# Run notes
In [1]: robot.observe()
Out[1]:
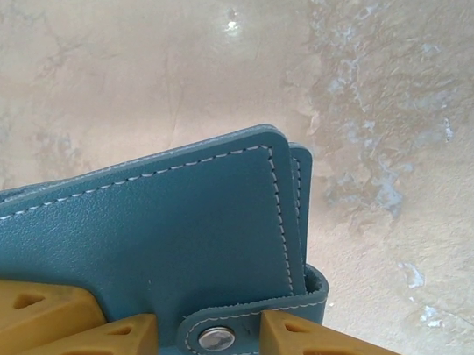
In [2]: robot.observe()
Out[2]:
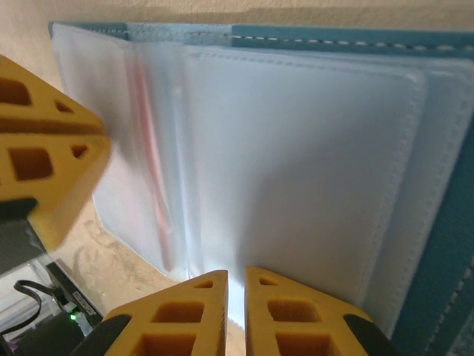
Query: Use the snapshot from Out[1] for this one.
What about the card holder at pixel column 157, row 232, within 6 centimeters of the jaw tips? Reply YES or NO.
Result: YES
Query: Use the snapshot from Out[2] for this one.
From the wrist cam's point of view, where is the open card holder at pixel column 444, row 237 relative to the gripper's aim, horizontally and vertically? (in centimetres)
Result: Right by 3.9 centimeters; up by 3.8 centimeters
